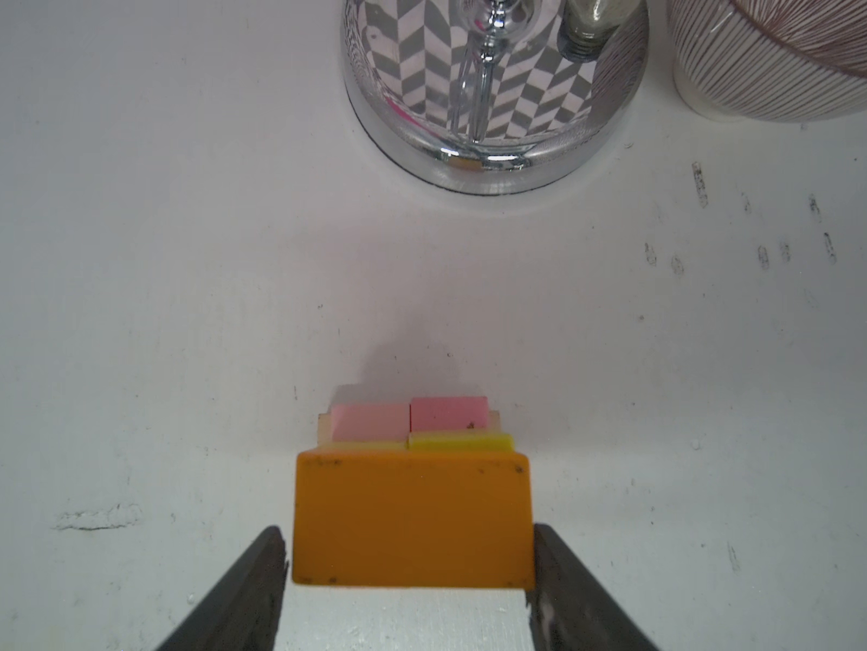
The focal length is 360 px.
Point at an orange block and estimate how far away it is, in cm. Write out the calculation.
Position in the image: (401, 518)
Edge pixels: (295, 516), (532, 520)
Size in the image = sqrt((532 - 295)^2 + (520 - 516)^2) = 237 px
Actual size ≈ 5.6 cm
Depth = focal length * actual size / size in the image = 360 * 5.6 / 237 = 8.5 cm
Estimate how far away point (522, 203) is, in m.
0.177
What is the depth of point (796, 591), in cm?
14.6
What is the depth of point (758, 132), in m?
0.176
